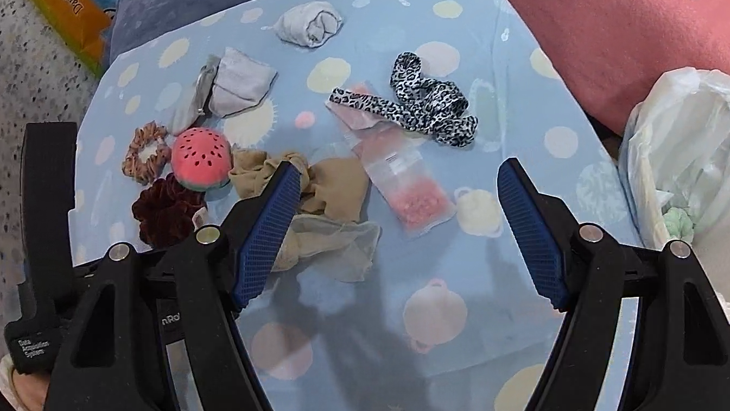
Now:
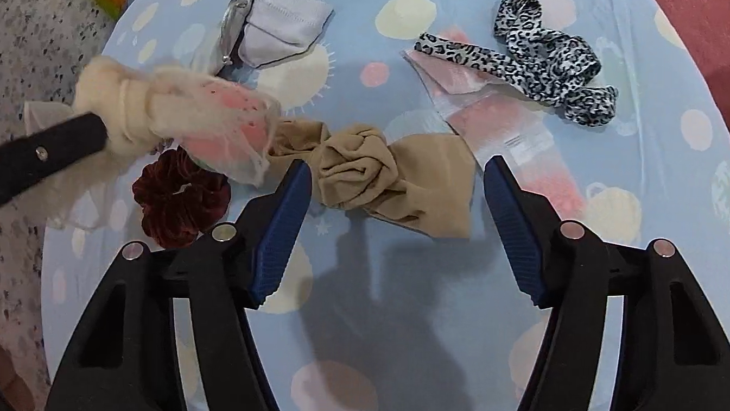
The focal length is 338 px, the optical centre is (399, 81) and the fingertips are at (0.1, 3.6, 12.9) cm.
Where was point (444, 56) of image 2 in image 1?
[348, 104]
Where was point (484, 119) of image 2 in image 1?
[374, 146]
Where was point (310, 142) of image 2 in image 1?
[258, 165]
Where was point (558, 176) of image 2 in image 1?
[424, 182]
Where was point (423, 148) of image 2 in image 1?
[332, 167]
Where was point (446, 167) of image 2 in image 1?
[346, 178]
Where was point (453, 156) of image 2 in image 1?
[352, 171]
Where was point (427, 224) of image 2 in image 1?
[329, 213]
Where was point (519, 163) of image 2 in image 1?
[395, 173]
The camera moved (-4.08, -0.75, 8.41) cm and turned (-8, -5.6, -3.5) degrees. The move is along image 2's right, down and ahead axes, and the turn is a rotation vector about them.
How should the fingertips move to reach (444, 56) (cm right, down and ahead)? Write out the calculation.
In image 1: (348, 104)
Lens distortion: small
Without the rotation = (348, 104) rotated by (8, 5.6, 3.5) degrees = (382, 55)
Disparity in x = 382 − 444 = -62 px
Pixels from centre = 382 − 399 = -17 px
Depth = (focal length × move right − pixels from centre × move ahead) ÷ disparity = (338 × (-4.08) − (-17) × 8.41) ÷ (-62) = (-1379.04 − (-142.97)) ÷ (-62) = -1236.07 ÷ (-62) = 19.9 cm
Right of the camera = (x − centre x) × depth ÷ focal length = (444 − 399) × 19.9 ÷ 338 = 2.6 cm
Down from the camera = (y − centre y) × depth ÷ focal length = (56 − 81) × 19.9 ÷ 338 = -1.5 cm
From the fingertips = (right, down, depth) − fingertips = (2.6, -1.5, 19.9) − (0.1, 3.6, 12.9) = (2.5, -5.1, 7.0) cm
Between the fingers? no
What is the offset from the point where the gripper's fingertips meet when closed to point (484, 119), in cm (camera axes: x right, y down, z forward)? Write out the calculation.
In image 1: (374, 146)
Lens distortion: small
Without the rotation = (374, 146) rotated by (8, 5.6, 3.5) degrees = (405, 97)
Disparity in x = 405 − 484 = -79 px
Pixels from centre = 405 − 399 = 6 px
Depth = (focal length × move right − pixels from centre × move ahead) ÷ disparity = (338 × (-4.08) − 6 × 8.41) ÷ (-79) = (-1379.04 − 50.46) ÷ (-79) = -1429.5 ÷ (-79) = 18.1 cm
Right of the camera ≈ 4.7 cm
Down from the camera ≈ 2.1 cm
From the fingertips = (right, down, depth) − fingertips = (4.7, 2.1, 18.1) − (0.1, 3.6, 12.9) = (4.6, -1.5, 5.2) cm
Between the fingers? no
